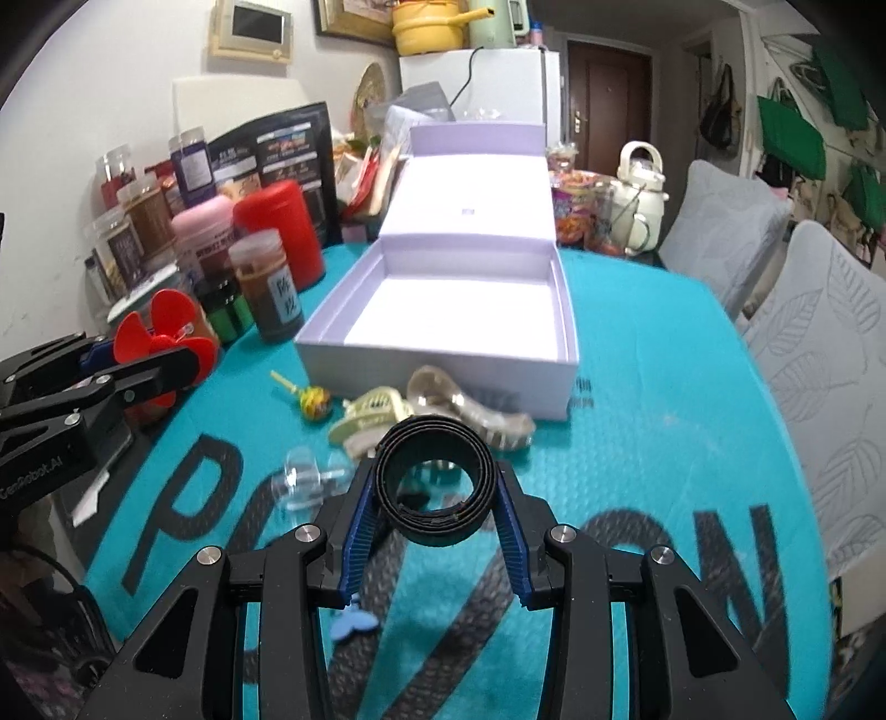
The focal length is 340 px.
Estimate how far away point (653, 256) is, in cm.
48.3
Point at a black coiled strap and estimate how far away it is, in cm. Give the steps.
Pixel: (422, 438)
Endpoints: (374, 471), (495, 490)
Apparent size = sqrt((495 - 374)^2 + (490 - 471)^2) = 122 px
Real size ≈ 3.8 cm
Distance from the camera = focal length * real size / apparent size = 340 * 3.8 / 122 = 10.6 cm
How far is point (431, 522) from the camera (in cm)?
9.5
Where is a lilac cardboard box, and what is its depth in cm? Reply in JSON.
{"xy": [459, 286], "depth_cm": 40.0}
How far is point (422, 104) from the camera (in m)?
0.52
